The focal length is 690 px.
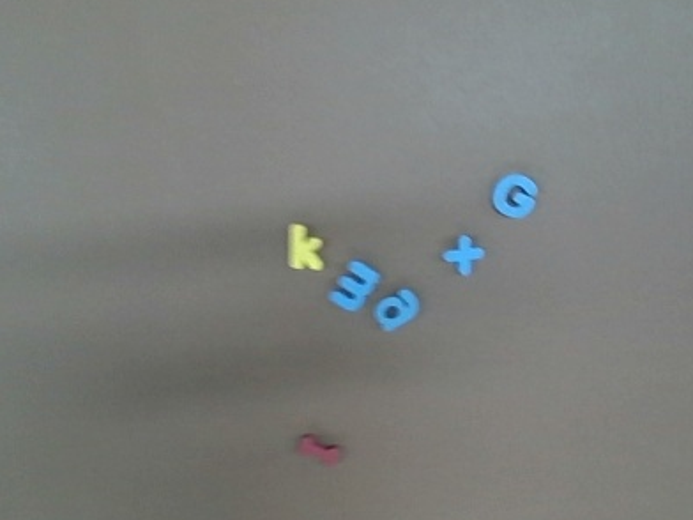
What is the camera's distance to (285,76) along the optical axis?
1.626 ft

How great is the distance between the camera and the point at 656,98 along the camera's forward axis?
0.48 m

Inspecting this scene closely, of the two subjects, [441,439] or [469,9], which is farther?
[441,439]

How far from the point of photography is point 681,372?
0.51 metres

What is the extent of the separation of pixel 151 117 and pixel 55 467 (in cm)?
29.5

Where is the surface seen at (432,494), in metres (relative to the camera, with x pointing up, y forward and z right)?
(-0.192, 0.546, 0.070)

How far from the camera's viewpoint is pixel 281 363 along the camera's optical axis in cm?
53.5

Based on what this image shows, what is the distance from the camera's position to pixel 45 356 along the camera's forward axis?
0.55 m

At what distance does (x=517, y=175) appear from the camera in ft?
1.61

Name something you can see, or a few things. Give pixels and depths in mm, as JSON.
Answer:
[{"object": "dark red letter", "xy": [322, 450], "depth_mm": 540}]

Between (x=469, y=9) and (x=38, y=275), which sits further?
(x=38, y=275)

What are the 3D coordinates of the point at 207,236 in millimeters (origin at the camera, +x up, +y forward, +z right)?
(17, 522, -103)

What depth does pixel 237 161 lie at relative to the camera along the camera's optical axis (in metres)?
0.51

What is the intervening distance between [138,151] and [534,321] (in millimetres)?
319

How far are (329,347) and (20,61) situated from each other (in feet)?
0.99

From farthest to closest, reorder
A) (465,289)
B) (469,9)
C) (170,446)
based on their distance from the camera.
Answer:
(170,446) > (465,289) > (469,9)

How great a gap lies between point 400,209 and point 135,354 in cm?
23.5

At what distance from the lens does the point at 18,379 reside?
1.822ft
